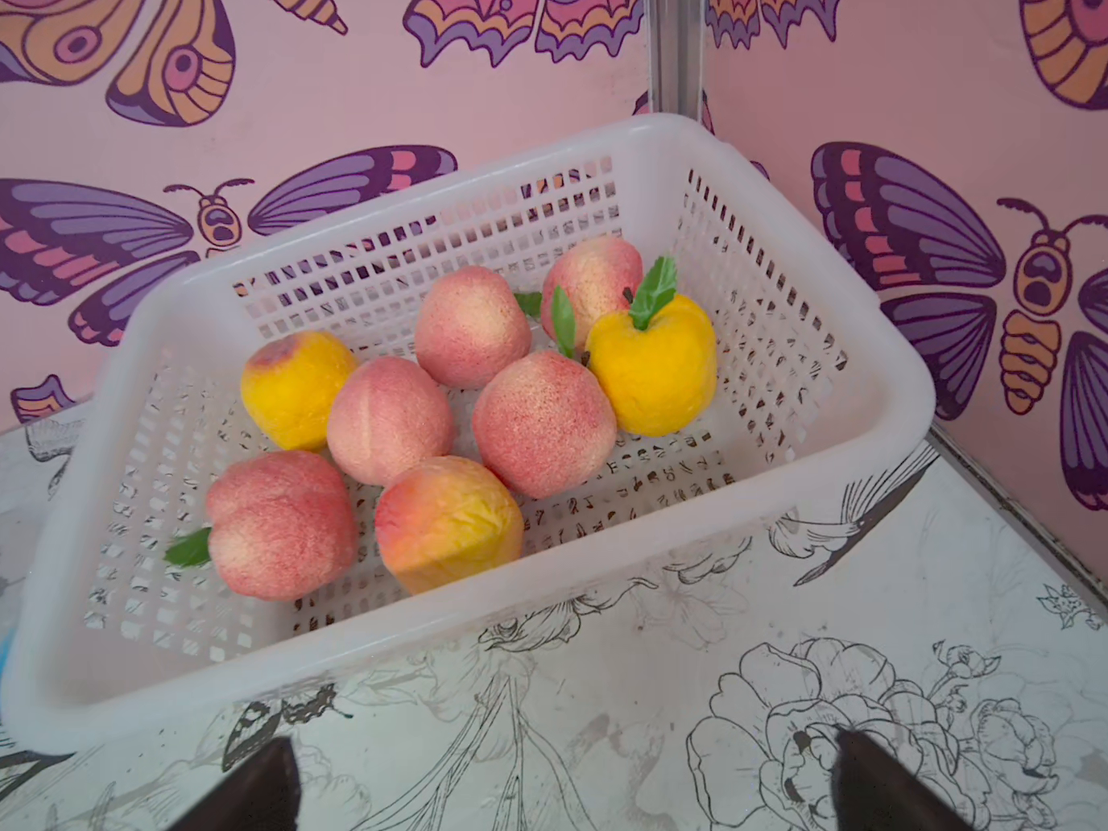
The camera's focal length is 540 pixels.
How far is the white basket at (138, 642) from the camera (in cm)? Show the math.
Actual span ≈ 35.6 cm
Edges: (39, 545), (851, 270)
Span in pixels = √((851 - 39)² + (545 - 270)²) = 857 px
Distance from the camera = focal length · actual span / span in pixels = 540 · 35.6 / 857 = 22.4 cm
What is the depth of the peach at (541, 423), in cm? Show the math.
Actual span ≈ 6.4 cm
Edges: (510, 366), (576, 487)
Span in pixels = √((576 - 510)² + (487 - 366)²) = 138 px
Distance from the camera = focal length · actual span / span in pixels = 540 · 6.4 / 138 = 25.0 cm
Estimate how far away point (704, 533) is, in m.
0.18
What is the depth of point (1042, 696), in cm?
22.2
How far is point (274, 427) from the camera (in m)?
0.32
